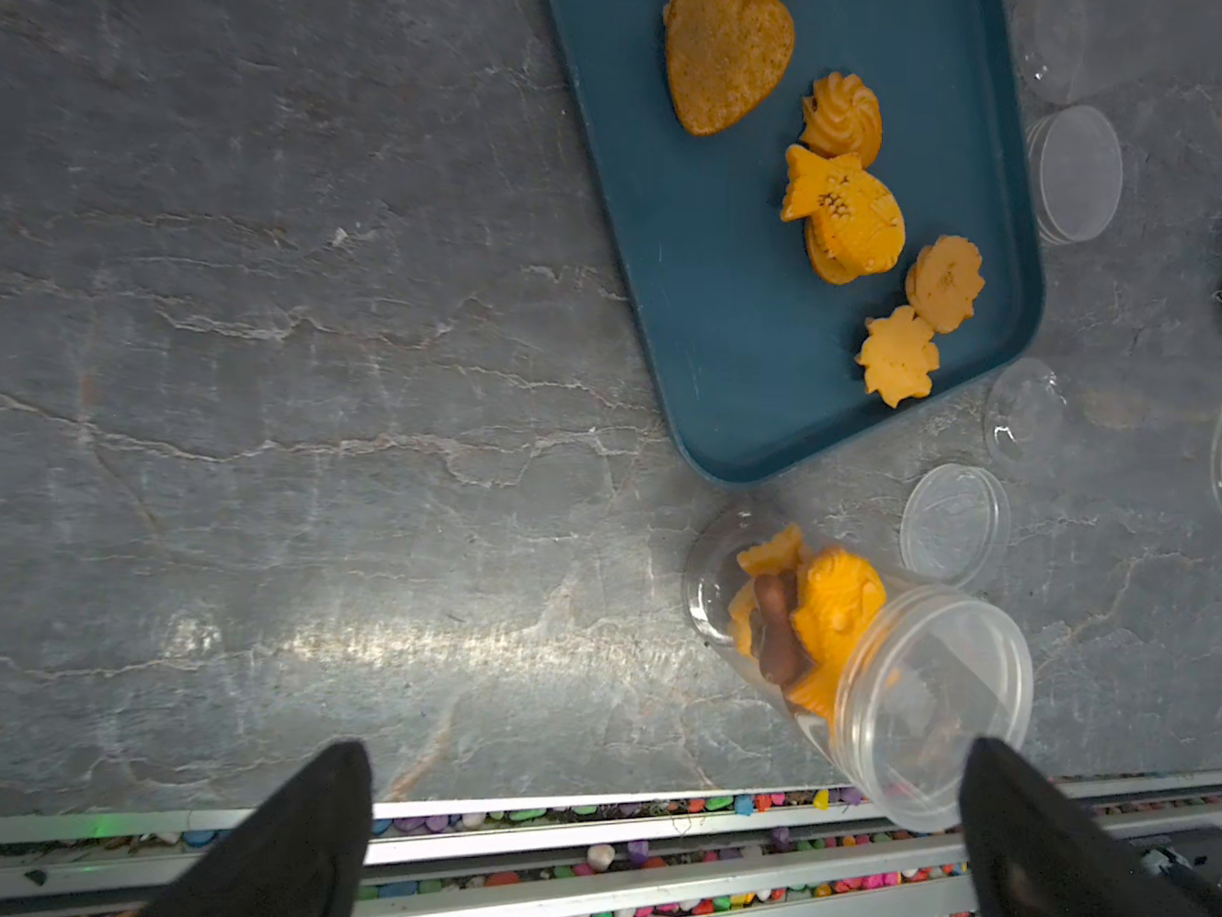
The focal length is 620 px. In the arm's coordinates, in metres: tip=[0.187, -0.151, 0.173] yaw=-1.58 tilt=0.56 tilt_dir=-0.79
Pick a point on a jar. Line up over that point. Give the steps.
Jar: at (909, 682)
Going straight down, the gripper lands at: (485, 536)
Offset right in the picture ≈ 0.096 m
Offset up in the picture ≈ -0.022 m
Picture right, in the arm's axes = (cos(yaw), sin(yaw)) = (cos(-1.58), sin(-1.58)) = (-0.009, -1.000)
Picture up, in the arm's axes = (-sin(yaw), cos(yaw)) = (1.000, -0.009)
Move = offset right × picture right + offset up × picture up = 0.096 × (-0.009, -1.000) + (-0.022) × (1.000, -0.009) = (-0.023, -0.096) m
Goal = tip + move = (0.187, -0.151) + (-0.023, -0.096) = (0.164, -0.247) m
Distance to move = √((-0.023)² + (-0.096)²) = 0.099 m
Already lined up (within 0.02 m)? 0.099 ≥ 0.02, so no
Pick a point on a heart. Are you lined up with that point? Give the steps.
Heart: at (731, 31)
Going straight down, the gripper lands at: (485, 536)
Offset right in the picture ≈ 0.087 m
Offset up in the picture ≈ 0.175 m
Picture right, in the arm's axes = (cos(yaw), sin(yaw)) = (cos(-1.58), sin(-1.58)) = (-0.009, -1.000)
Picture up, in the arm's axes = (-sin(yaw), cos(yaw)) = (1.000, -0.009)
Move = offset right × picture right + offset up × picture up = 0.087 × (-0.009, -1.000) + 0.175 × (1.000, -0.009) = (0.174, -0.089) m
Goal = tip + move = (0.187, -0.151) + (0.174, -0.089) = (0.361, -0.240) m
Distance to move = √(0.174² + (-0.089)²) = 0.195 m
Lined up (within 0.02 m)? 0.195 ≥ 0.02, so no
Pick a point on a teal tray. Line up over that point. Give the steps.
Teal tray: at (749, 330)
Going straight down, the gripper lands at: (485, 536)
Offset right in the picture ≈ 0.113 m
Offset up in the picture ≈ 0.075 m
Picture right, in the arm's axes = (cos(yaw), sin(yaw)) = (cos(-1.58), sin(-1.58)) = (-0.009, -1.000)
Picture up, in the arm's axes = (-sin(yaw), cos(yaw)) = (1.000, -0.009)
Move = offset right × picture right + offset up × picture up = 0.113 × (-0.009, -1.000) + 0.075 × (1.000, -0.009) = (0.074, -0.114) m
Goal = tip + move = (0.187, -0.151) + (0.074, -0.114) = (0.261, -0.265) m
Distance to move = √(0.074² + (-0.114)²) = 0.136 m
Already lined up (within 0.02 m)? 0.136 ≥ 0.02, so no
